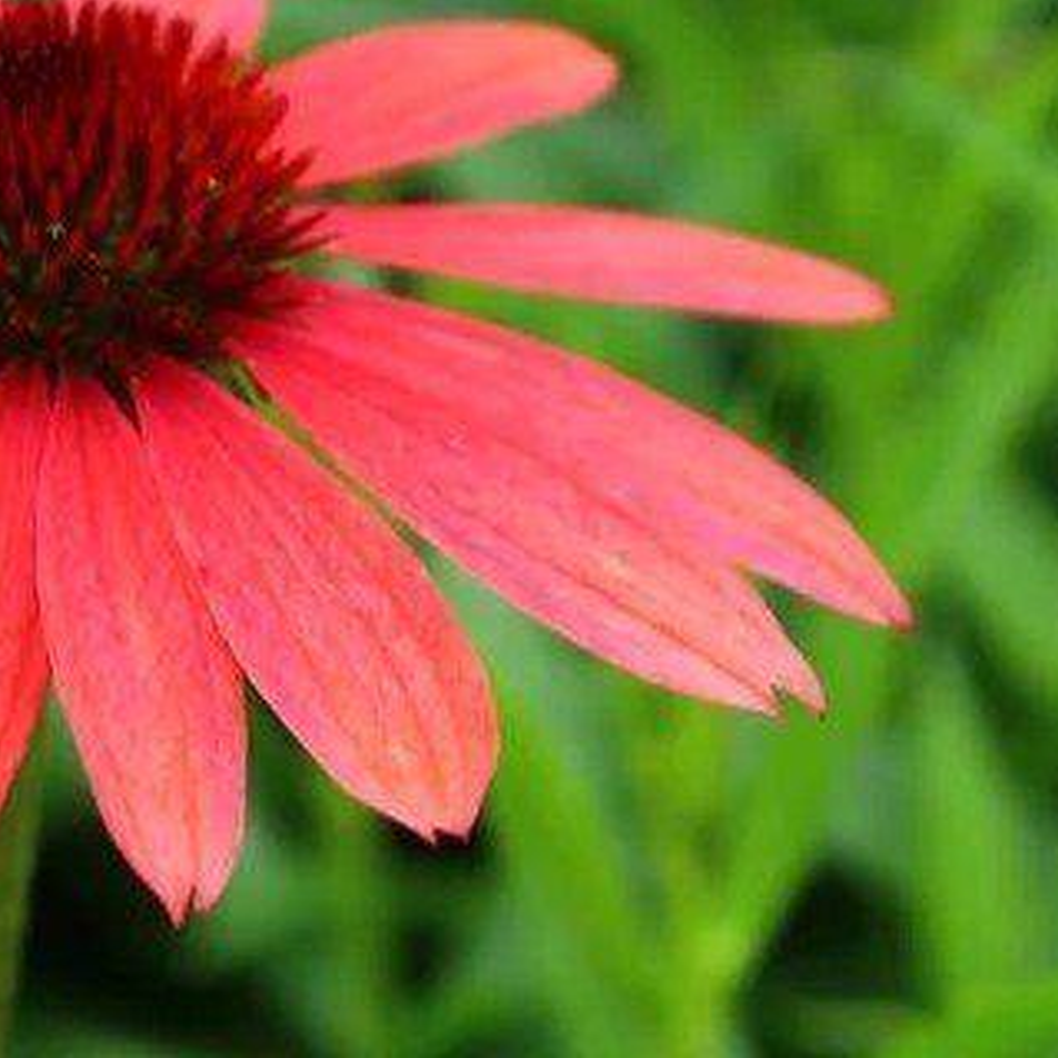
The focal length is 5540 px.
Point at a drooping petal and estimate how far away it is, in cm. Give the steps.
Location: (608, 442)
Edges: (303, 283), (907, 601)
Size in the image = sqrt((907 - 303)**2 + (601 - 283)**2) = 683 px
True size ~ 3.9 cm
Depth = focal length * true size / size in the image = 5540 * 3.9 / 683 = 31.6 cm
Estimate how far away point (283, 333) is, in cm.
33.2
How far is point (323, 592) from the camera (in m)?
0.302
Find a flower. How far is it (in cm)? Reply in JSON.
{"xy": [81, 422], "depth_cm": 31.8}
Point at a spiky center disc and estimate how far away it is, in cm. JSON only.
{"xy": [51, 190], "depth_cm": 33.6}
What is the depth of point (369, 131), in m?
0.354
